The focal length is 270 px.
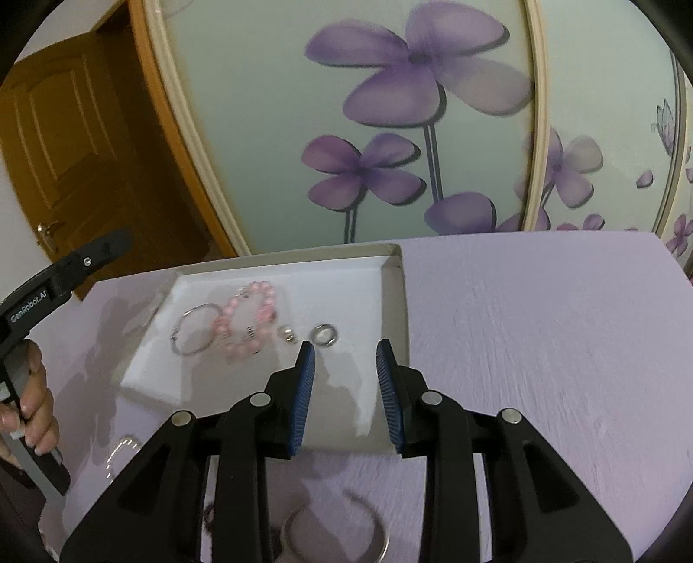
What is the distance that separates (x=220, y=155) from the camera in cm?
56.2

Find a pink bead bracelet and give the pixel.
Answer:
(249, 321)

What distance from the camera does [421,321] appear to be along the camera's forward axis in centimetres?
22.0

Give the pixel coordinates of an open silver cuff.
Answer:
(336,528)

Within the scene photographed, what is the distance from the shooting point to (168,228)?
1.48m

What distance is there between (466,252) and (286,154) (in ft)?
1.55

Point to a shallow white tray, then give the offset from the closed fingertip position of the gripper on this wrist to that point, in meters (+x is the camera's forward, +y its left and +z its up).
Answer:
(392,298), offset (0.111, -0.042, 0.021)

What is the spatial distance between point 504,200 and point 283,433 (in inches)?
27.71

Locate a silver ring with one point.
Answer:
(326, 335)

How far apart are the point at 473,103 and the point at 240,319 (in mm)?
584

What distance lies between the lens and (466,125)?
461mm

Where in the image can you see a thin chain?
(121, 455)

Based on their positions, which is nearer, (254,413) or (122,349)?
(254,413)

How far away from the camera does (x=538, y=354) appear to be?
0.554 ft

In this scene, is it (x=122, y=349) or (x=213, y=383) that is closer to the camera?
(x=213, y=383)

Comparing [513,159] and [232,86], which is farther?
[513,159]

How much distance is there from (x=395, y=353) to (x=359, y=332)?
3.9 centimetres

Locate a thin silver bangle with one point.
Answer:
[193, 328]

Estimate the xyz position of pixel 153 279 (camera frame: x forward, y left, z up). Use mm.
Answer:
(370, 326, 3)

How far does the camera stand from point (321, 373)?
20.3 centimetres

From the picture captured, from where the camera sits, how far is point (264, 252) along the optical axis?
78.4cm

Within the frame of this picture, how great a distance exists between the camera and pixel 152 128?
1.26m

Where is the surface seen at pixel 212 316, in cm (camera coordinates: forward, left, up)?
(27.1, 14.9, -3.9)
